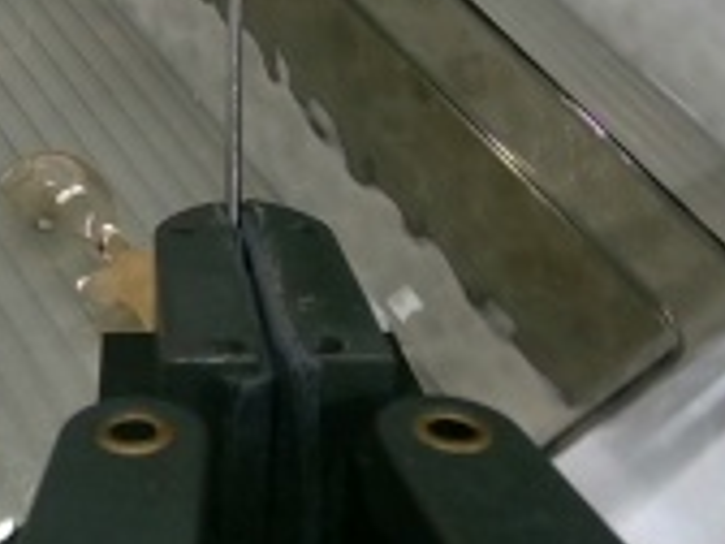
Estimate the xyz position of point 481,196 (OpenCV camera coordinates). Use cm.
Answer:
(2.8, -1.9, 24.2)

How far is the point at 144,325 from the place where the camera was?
0.242 metres

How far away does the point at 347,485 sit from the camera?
0.261 ft

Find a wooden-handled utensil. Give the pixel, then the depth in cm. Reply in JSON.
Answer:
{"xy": [79, 226], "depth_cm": 26.5}

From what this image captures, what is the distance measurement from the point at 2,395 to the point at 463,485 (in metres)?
0.189

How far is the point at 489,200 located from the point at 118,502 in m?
0.189

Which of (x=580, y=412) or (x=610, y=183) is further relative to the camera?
(x=610, y=183)

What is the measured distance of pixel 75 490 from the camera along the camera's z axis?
0.199ft

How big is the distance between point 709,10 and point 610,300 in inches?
7.97

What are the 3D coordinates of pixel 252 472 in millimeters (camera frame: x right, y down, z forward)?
(-9, 17, 78)

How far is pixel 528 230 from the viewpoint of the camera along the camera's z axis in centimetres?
23.6

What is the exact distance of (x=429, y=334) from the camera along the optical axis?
0.276 meters

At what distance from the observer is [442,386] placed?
0.279m

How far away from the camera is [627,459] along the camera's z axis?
29.5 centimetres

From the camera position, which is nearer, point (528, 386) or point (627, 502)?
point (528, 386)

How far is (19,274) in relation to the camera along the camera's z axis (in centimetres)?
24.9

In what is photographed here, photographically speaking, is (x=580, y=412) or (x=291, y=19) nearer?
(x=580, y=412)

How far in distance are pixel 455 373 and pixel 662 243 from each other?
6.3 cm
